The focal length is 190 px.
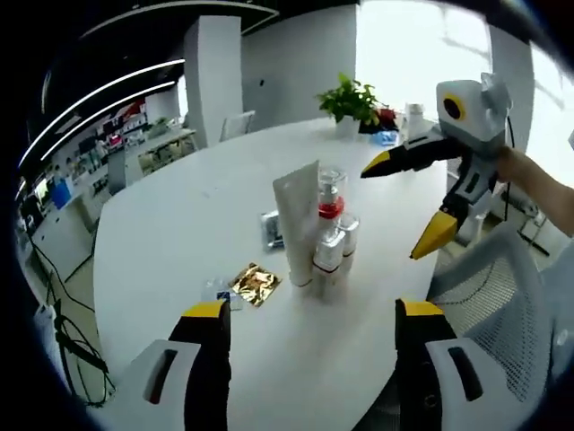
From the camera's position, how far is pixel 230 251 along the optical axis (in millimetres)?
334

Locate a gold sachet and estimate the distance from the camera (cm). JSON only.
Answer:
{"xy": [255, 284], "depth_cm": 28.0}

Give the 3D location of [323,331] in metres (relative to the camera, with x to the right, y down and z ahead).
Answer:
(0.024, 0.147, 0.220)

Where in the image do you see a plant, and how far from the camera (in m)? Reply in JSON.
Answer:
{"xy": [350, 99], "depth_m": 0.880}

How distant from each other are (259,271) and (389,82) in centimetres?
247.6

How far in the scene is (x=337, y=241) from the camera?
0.615 ft

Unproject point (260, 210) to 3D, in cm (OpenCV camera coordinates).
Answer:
(-10.5, -2.3, 43.5)

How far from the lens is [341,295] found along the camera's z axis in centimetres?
26.3

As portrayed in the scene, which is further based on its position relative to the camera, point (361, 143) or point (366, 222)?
point (361, 143)

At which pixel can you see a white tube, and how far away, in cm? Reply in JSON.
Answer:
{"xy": [298, 224], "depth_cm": 18.0}

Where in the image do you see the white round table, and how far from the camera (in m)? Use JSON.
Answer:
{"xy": [179, 224], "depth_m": 0.398}

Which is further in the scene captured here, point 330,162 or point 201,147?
point 201,147

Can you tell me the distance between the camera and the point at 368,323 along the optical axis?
22.4 centimetres

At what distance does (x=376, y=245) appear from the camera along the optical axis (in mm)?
341

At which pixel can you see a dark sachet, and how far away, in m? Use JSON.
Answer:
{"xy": [272, 230], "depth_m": 0.376}

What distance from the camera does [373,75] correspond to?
1718 millimetres

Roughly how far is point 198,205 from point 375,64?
2464 millimetres

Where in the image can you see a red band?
(331, 209)

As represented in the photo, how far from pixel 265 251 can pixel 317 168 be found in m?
0.206

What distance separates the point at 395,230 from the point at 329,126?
3.753ft

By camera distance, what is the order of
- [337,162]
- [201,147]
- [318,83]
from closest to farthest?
[337,162], [318,83], [201,147]

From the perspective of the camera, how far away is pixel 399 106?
1.796m

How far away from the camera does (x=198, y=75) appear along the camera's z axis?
1607 millimetres
